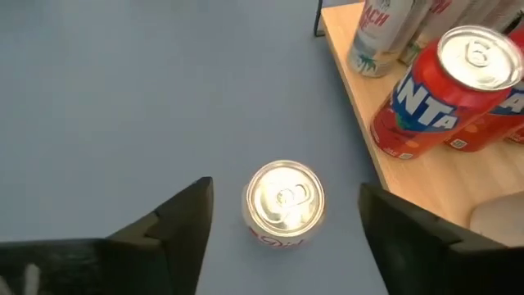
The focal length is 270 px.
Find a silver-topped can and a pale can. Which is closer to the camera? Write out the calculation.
Silver-topped can: pixel (285, 203), depth ≈ 18.7 cm
Pale can: pixel (385, 33), depth ≈ 27.1 cm
Compare the depths: 18.7 < 27.1
Answer: silver-topped can
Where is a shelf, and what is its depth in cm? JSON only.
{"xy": [426, 184], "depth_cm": 26.4}
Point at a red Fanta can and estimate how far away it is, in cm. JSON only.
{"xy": [443, 90], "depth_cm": 18.4}
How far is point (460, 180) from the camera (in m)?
0.265
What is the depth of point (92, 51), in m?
0.397
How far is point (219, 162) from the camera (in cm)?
32.2
